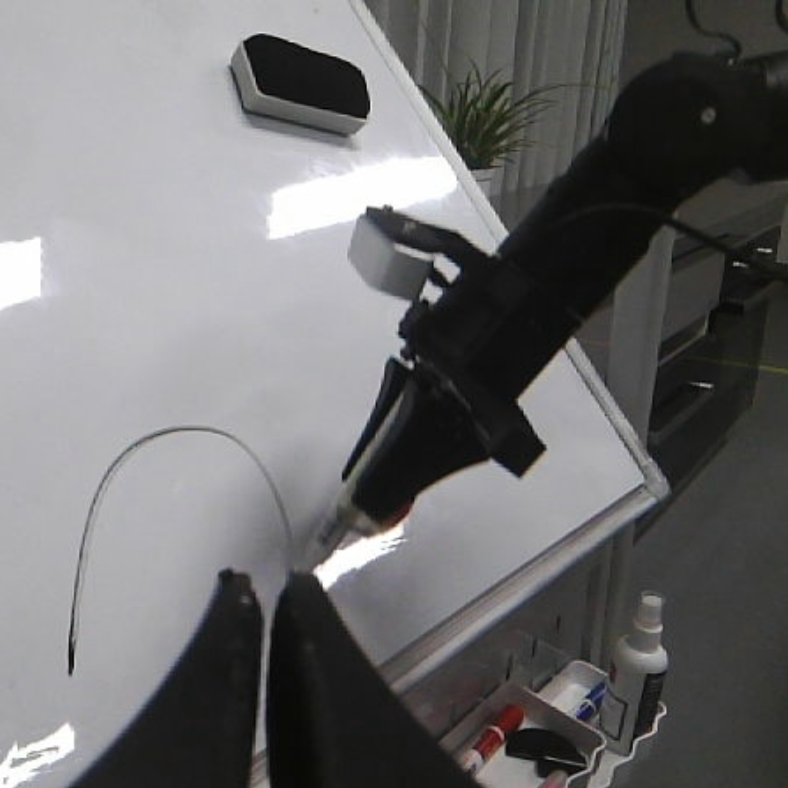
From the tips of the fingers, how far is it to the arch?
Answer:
Roughly 37.3 centimeters.
